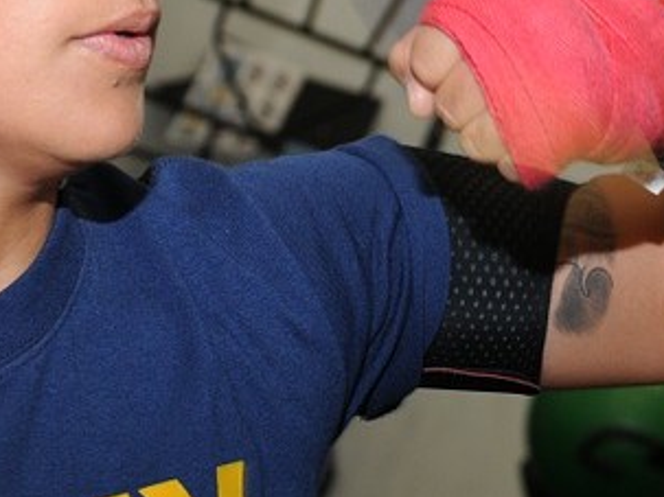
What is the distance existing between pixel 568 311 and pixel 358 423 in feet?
8.60

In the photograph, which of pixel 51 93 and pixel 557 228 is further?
pixel 557 228

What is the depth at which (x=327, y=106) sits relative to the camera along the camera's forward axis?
12.3ft

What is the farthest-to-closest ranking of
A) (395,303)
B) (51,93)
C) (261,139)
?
(261,139) → (395,303) → (51,93)

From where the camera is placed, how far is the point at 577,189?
1320mm

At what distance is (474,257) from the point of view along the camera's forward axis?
4.05 ft

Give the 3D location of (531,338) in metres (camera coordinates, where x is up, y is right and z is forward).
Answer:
(-0.06, 0.14, 1.23)

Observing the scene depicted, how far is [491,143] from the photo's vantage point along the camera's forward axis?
98 cm

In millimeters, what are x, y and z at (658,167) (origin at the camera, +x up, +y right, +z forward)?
(50, 202, 1105)

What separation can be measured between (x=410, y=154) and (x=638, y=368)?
22 centimetres

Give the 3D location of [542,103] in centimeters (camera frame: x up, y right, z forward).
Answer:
(8, 11, 97)

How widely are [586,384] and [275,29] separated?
8.93ft

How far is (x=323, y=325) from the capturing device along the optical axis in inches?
44.3

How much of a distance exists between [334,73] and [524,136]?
9.59ft

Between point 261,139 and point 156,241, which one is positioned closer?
point 156,241

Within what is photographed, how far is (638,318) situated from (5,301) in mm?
456

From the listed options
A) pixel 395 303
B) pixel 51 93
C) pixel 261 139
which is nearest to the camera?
pixel 51 93

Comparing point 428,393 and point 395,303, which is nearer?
point 395,303

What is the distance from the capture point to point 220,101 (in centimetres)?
369

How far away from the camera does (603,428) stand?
2894 mm

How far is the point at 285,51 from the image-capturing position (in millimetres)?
3935

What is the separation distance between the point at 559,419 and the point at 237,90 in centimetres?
112

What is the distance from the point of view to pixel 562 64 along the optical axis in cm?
98
